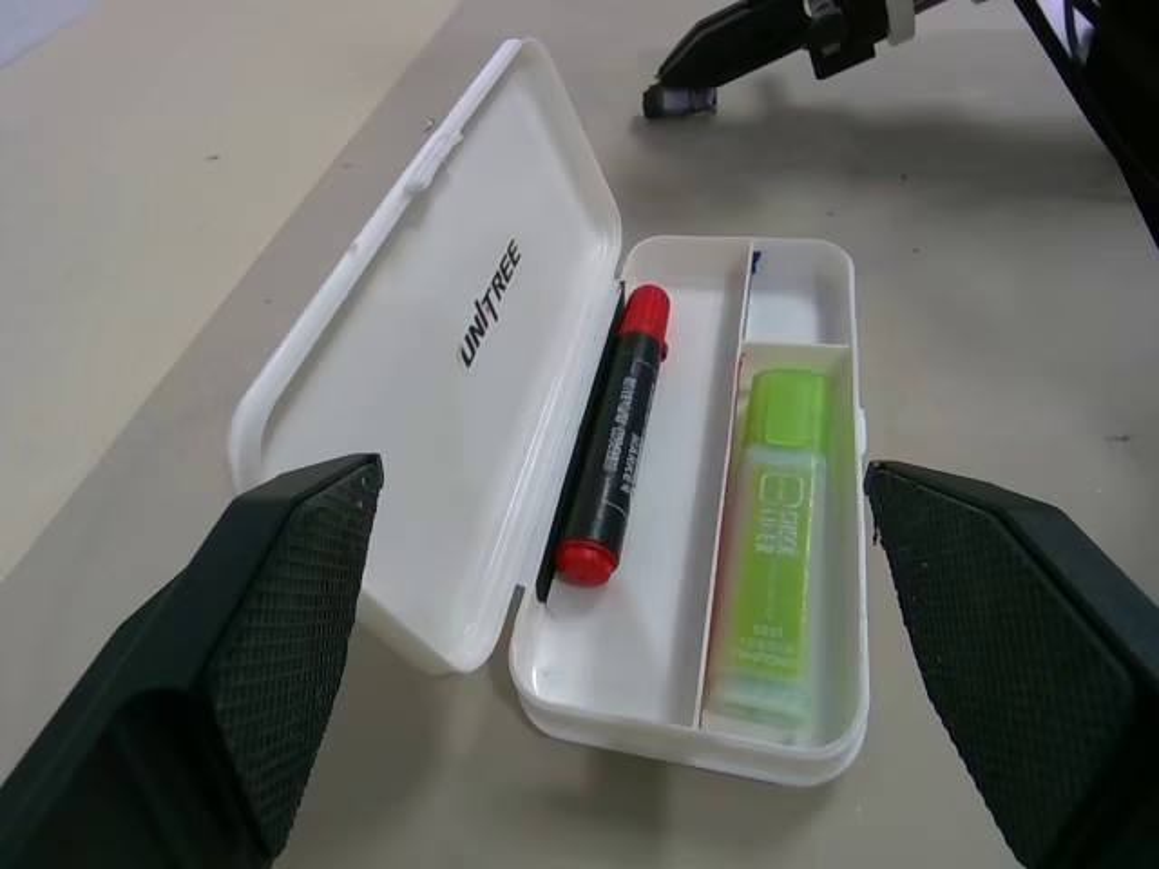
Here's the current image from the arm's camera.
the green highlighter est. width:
2.4 centimeters
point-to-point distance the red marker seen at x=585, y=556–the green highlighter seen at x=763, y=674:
5.3 centimeters
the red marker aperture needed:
1.5 centimeters
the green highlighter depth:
16.3 centimeters
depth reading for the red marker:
18.8 centimeters
